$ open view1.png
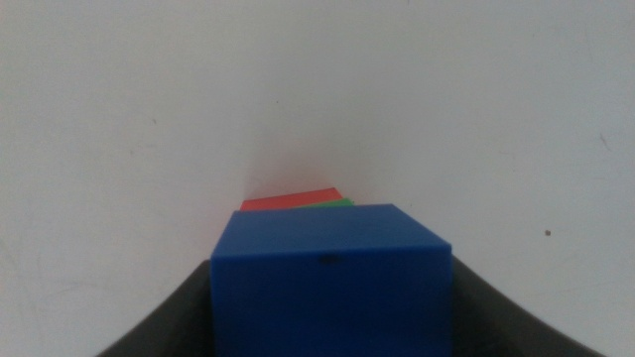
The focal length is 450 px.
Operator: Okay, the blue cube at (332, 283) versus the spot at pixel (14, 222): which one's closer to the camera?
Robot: The blue cube at (332, 283)
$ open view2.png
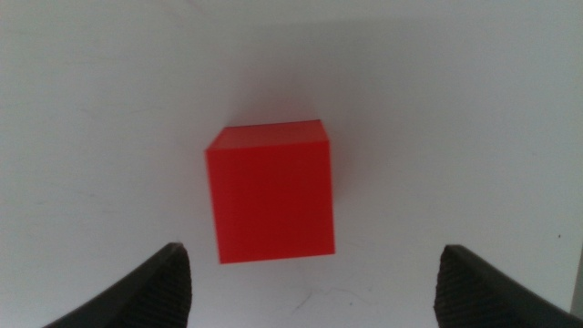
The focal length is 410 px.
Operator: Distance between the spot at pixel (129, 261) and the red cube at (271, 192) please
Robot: 111 mm
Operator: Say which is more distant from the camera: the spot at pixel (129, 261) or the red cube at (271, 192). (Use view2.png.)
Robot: The spot at pixel (129, 261)
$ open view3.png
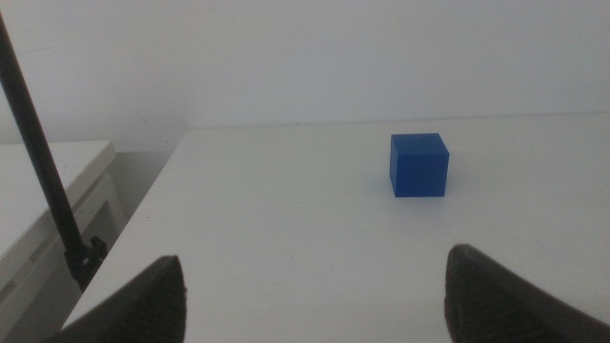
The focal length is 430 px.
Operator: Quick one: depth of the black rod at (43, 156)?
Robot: 418 mm
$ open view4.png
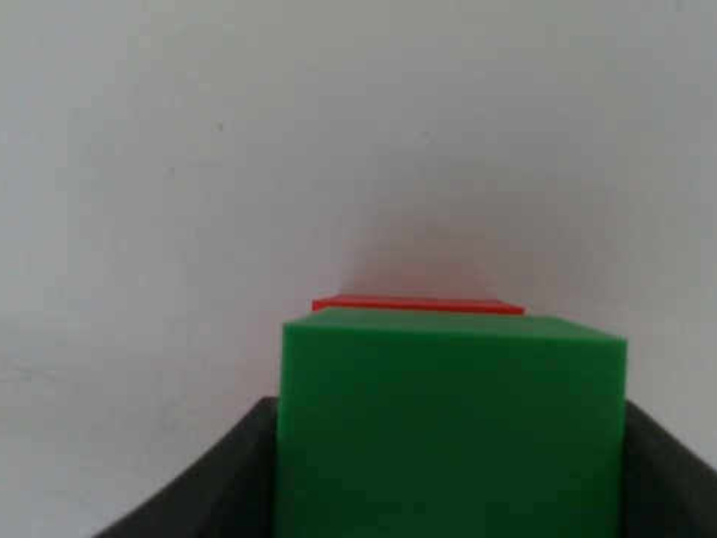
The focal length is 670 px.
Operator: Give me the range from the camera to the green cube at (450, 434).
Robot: 103 mm
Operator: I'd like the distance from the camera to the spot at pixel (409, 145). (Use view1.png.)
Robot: 253 mm
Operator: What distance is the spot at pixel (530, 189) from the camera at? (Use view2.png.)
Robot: 222 mm
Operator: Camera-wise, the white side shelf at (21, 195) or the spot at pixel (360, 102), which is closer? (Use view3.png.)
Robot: The white side shelf at (21, 195)
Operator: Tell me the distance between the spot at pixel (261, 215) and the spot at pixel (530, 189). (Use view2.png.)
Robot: 152 mm
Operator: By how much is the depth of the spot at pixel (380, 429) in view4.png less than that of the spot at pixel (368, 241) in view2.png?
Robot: 125 mm
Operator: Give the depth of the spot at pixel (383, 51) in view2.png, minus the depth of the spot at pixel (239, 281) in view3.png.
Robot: -163 mm
